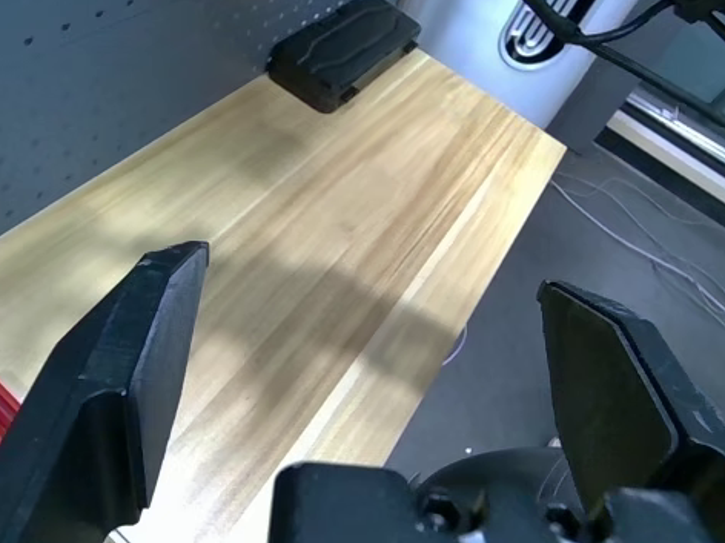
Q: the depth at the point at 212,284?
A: 1.4 feet
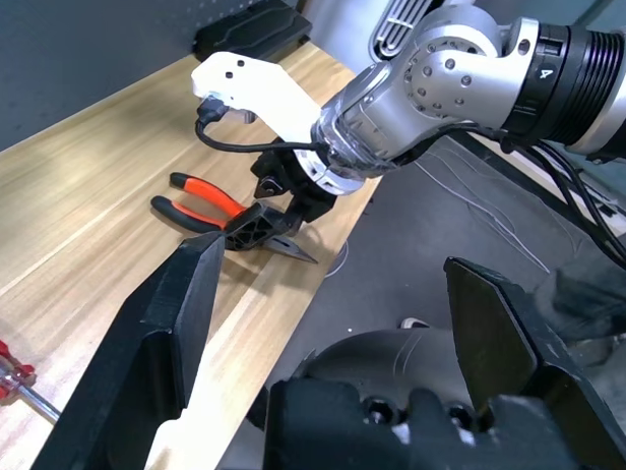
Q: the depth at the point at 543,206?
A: 6.0 feet
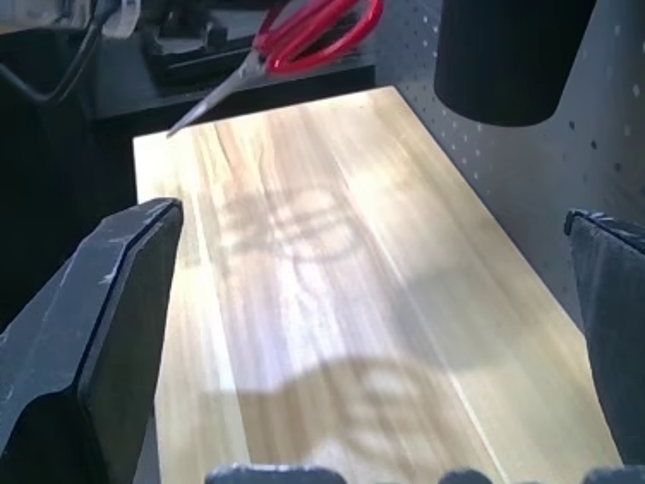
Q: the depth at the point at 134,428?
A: 0.3 feet
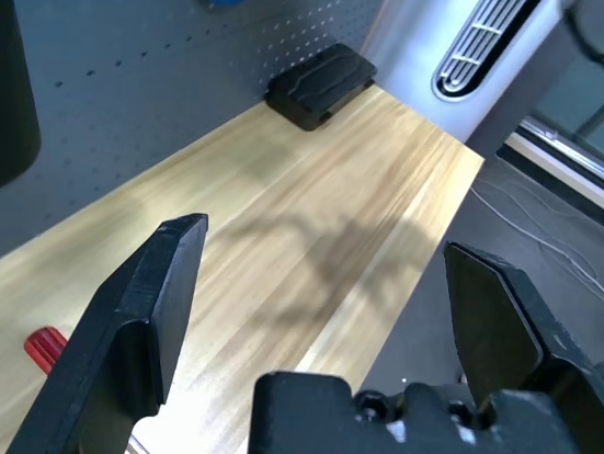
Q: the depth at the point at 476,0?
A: 2.6 feet
